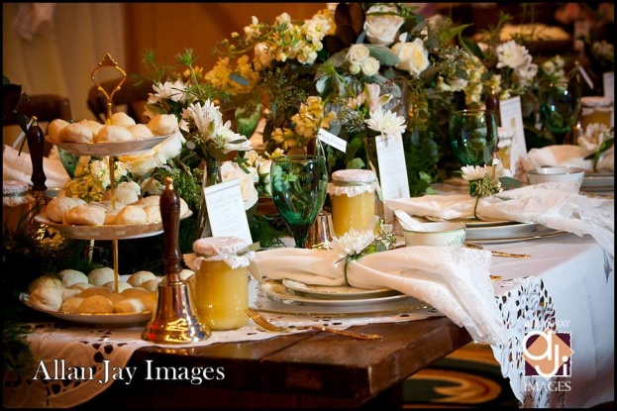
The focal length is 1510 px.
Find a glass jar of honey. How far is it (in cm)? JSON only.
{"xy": [221, 281], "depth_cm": 208.9}
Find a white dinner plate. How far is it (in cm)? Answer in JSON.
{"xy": [106, 230], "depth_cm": 212.9}
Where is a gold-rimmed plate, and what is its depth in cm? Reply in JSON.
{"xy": [112, 147], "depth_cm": 214.1}
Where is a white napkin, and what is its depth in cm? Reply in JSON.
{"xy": [404, 275], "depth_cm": 219.8}
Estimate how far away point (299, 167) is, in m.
2.447
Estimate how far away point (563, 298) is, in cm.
245.8
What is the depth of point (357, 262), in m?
2.223
